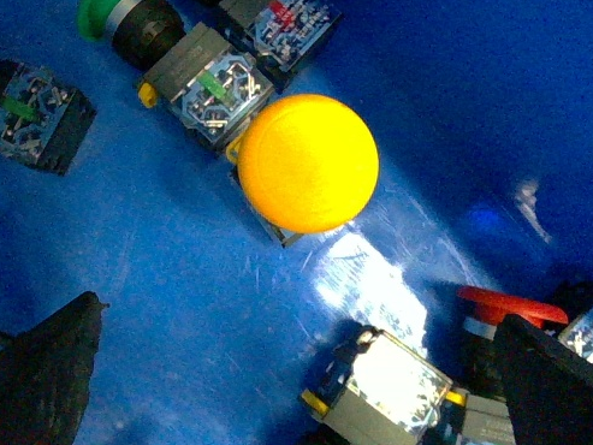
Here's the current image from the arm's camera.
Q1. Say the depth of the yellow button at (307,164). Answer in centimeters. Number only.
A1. 12.4

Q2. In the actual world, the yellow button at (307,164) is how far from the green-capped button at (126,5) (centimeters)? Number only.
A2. 10.5

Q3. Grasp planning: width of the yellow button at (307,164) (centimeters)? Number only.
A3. 3.7

